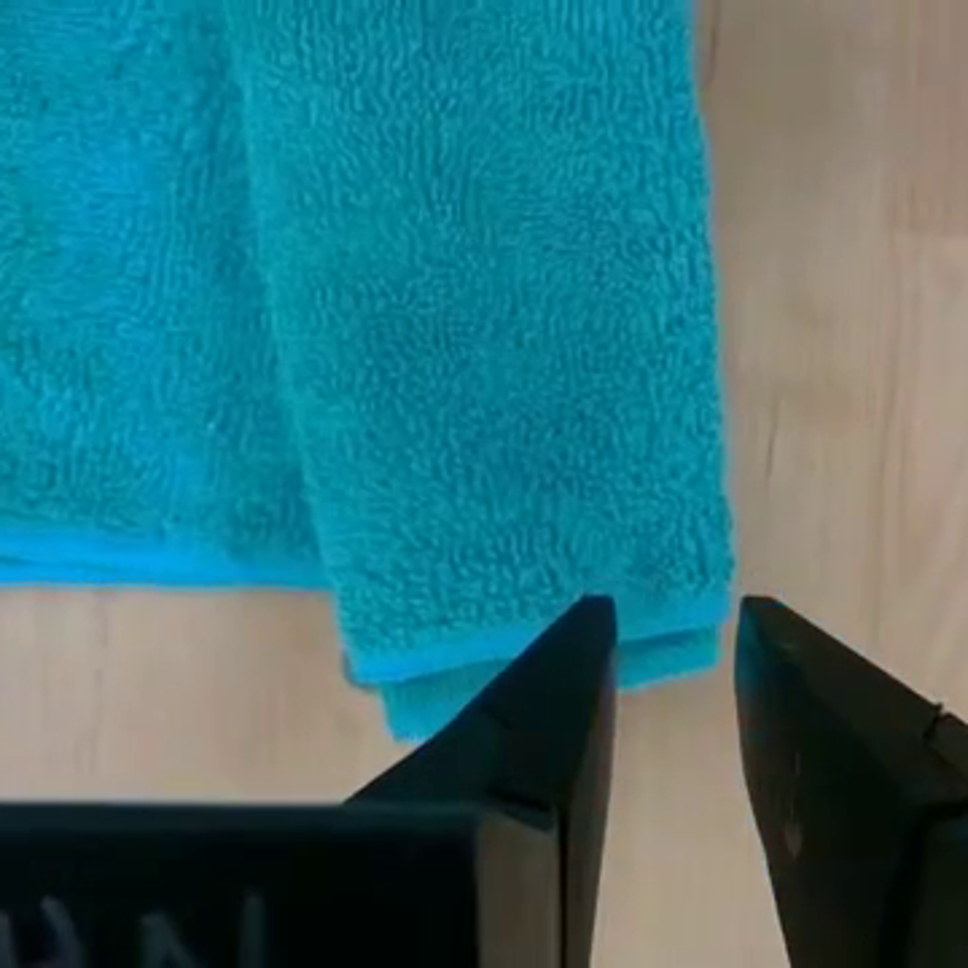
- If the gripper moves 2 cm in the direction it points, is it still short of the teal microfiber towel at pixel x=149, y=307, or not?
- yes
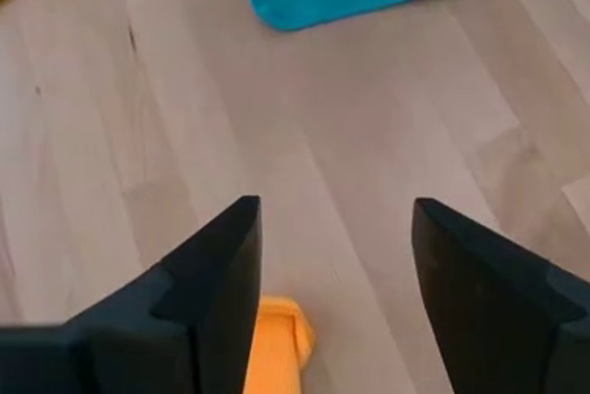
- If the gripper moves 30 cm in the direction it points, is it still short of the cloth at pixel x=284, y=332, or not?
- no
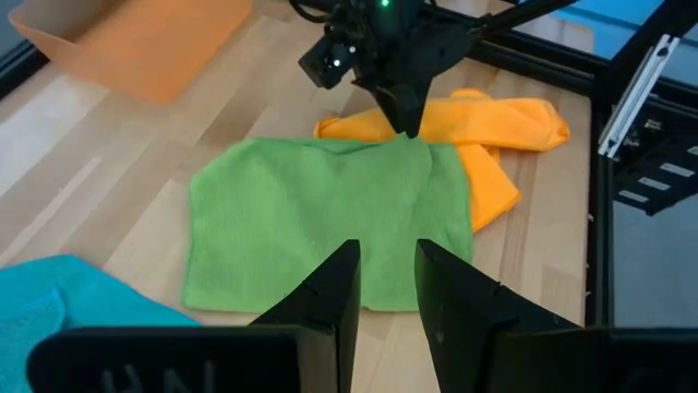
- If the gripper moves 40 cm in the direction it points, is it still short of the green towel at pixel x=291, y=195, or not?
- no
